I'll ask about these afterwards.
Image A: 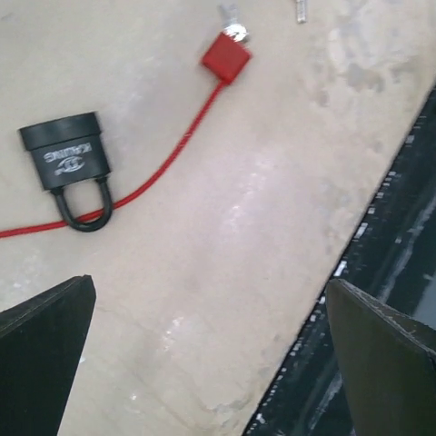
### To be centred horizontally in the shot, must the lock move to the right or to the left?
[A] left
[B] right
B

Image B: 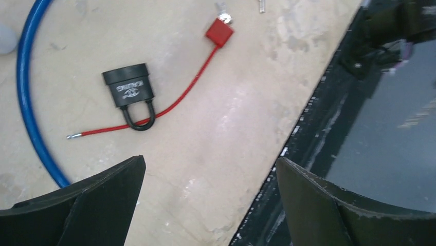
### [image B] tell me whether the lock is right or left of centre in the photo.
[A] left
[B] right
A

